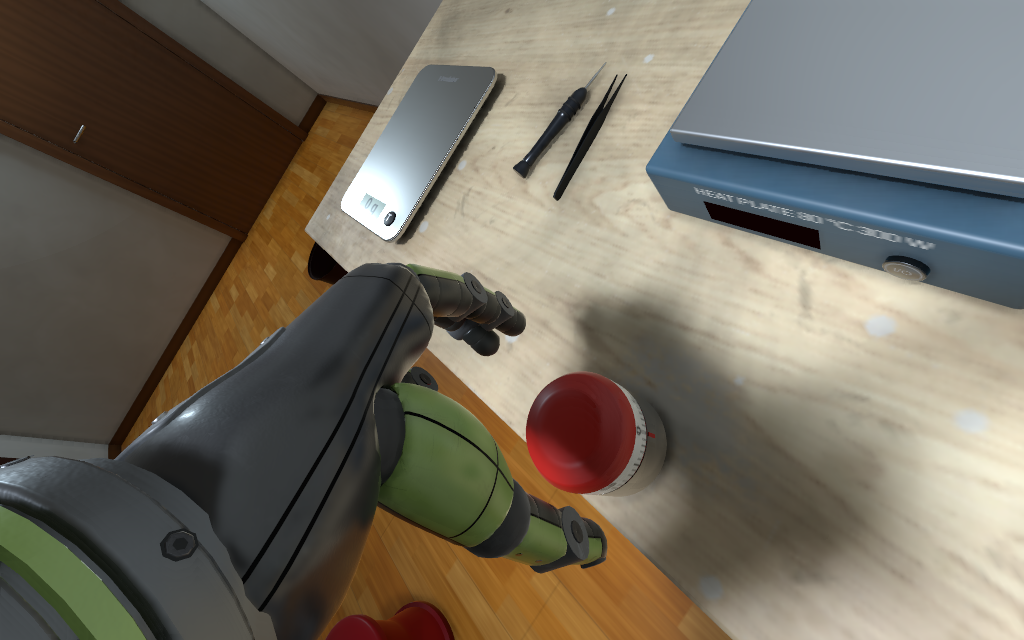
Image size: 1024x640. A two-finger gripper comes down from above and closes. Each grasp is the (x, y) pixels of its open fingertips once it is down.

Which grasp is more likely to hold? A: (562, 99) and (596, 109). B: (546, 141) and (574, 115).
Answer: A

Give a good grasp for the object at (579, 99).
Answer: [[555, 108], [587, 122]]

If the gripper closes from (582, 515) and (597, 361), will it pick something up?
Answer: Yes

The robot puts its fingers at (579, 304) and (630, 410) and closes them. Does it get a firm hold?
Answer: No

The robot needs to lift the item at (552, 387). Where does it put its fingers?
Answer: [[578, 513], [617, 364]]

